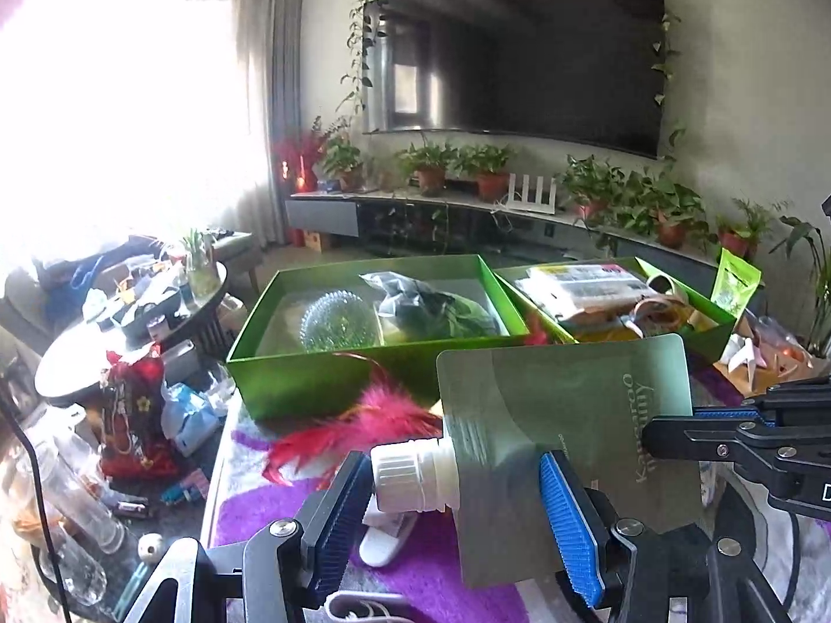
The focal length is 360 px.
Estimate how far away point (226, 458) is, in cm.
27.6
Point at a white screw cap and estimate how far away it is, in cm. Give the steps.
Location: (411, 475)
Edges: (412, 440), (420, 512)
Size in the image = √((420 - 412)² + (512 - 440)²) = 72 px
Real size ≈ 2.5 cm
Distance = focal length · real size / size in the image = 360 · 2.5 / 72 = 12.5 cm
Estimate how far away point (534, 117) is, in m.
1.391
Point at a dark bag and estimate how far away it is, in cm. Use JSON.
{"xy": [437, 310], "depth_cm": 37.3}
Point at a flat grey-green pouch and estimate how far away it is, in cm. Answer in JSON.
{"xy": [565, 409], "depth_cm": 13.5}
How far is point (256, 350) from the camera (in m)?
0.338
